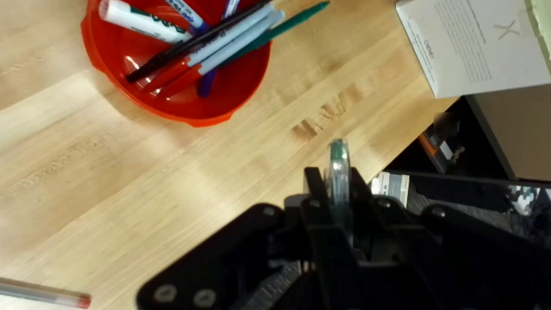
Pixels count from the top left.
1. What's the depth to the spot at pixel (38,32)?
approximately 0.265 m
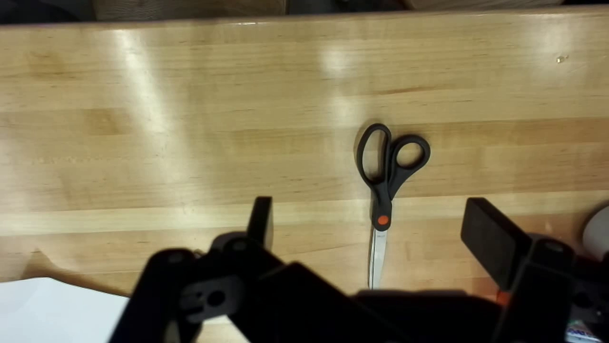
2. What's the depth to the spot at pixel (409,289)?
approximately 0.405 m
